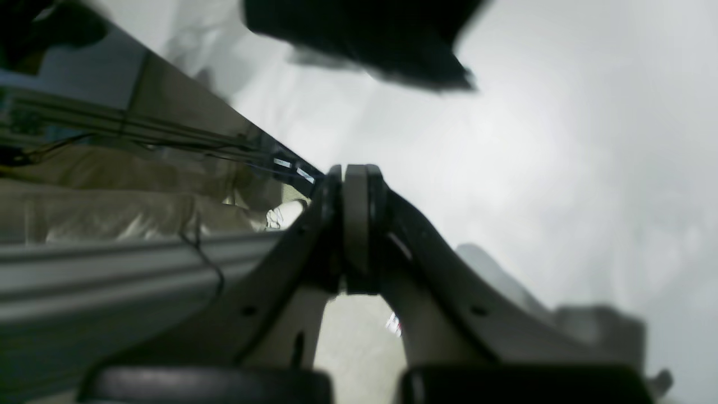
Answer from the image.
Prompt: 30 inches: is point <415, 21> farther than that from the camera? Answer yes or no.
Response: no

Prompt: 29 inches: is the shirt seen at <370, 39> farther than that from the camera? Answer yes or no.
Response: no

Prompt: 6 inches: is point <383, 42> farther than that from the camera? Answer yes or no.
Response: yes

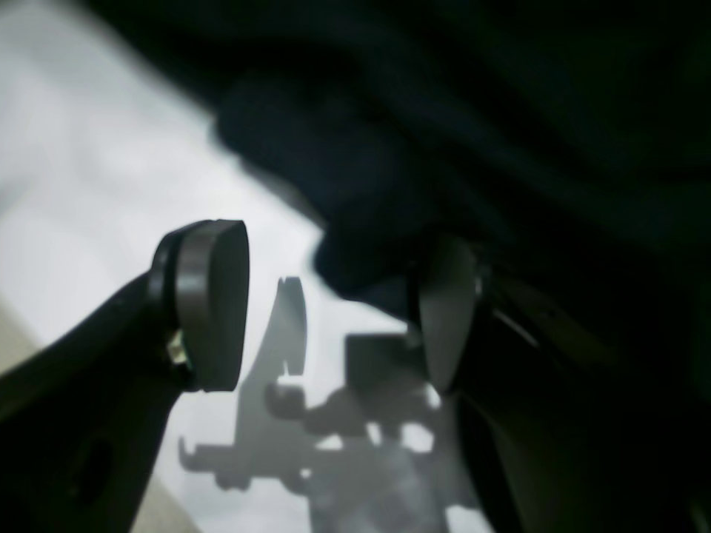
Prompt: 6 inches: is the tabletop seen at <38, 149> farther than that from the camera? Answer yes or no.
Response: yes

Prompt: 20 inches: is point <224, 203> farther than that from the camera? Answer yes or no.
Response: no

Prompt: 4 inches: is point <363, 315> farther than that from the camera? Answer yes or no.
Response: yes

